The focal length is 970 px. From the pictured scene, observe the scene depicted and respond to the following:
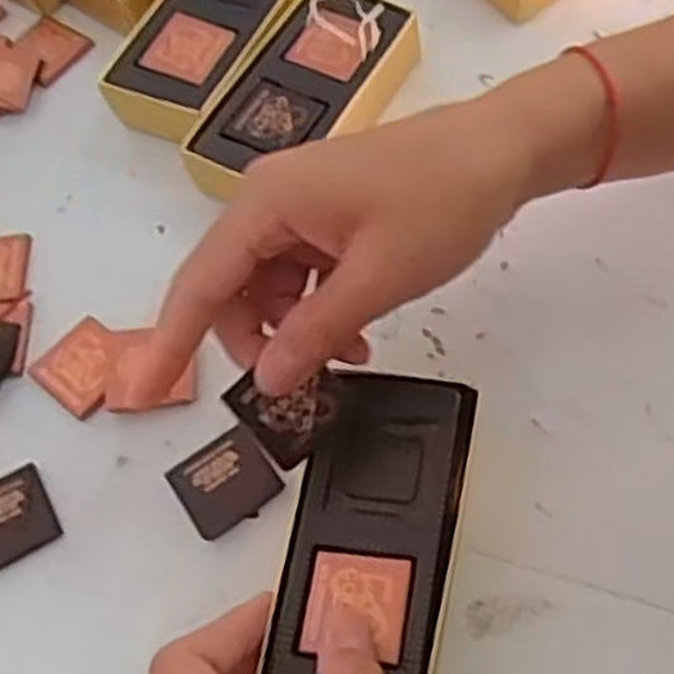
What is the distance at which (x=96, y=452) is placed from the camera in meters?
0.404

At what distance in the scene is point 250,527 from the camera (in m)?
0.376

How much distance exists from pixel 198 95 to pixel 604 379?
0.217 m

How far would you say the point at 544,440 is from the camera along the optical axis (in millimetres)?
374

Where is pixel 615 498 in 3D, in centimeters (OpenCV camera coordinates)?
(10.6, 6.1, 35.9)

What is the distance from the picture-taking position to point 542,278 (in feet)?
1.329

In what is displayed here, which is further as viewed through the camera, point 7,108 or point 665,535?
point 7,108

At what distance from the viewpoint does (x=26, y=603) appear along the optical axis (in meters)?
0.381

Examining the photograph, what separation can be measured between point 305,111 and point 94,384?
0.144 metres

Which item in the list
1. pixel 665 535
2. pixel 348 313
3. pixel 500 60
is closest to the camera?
pixel 348 313

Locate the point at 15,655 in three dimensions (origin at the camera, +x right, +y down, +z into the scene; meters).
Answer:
(-0.112, 0.113, 0.374)

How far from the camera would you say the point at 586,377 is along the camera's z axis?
0.385 meters

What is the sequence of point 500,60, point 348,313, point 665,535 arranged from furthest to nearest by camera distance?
1. point 500,60
2. point 665,535
3. point 348,313

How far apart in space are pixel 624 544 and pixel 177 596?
16.5 centimetres

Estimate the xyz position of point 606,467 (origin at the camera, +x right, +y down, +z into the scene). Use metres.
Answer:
(0.104, 0.050, 0.366)

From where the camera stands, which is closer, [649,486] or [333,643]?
[333,643]

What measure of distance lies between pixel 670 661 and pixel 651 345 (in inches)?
4.86

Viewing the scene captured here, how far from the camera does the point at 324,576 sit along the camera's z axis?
1.098ft

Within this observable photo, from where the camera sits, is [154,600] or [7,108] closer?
[154,600]

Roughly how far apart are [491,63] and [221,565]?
259mm

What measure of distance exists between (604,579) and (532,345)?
0.098 metres

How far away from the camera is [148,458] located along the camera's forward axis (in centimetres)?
39.8

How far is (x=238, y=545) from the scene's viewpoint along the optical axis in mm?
374
